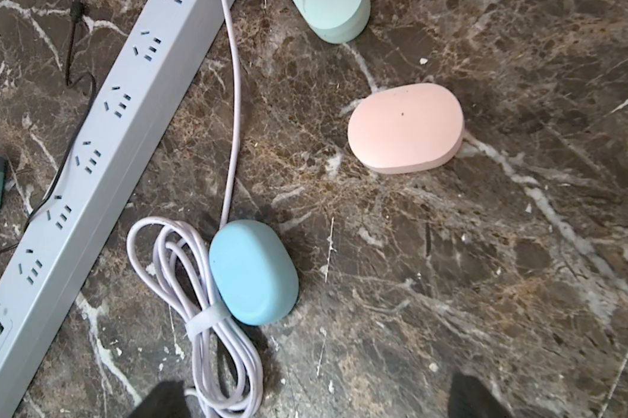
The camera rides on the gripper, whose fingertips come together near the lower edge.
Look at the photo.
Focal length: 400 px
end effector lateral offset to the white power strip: Left 11.7 cm
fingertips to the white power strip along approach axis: 20.8 cm
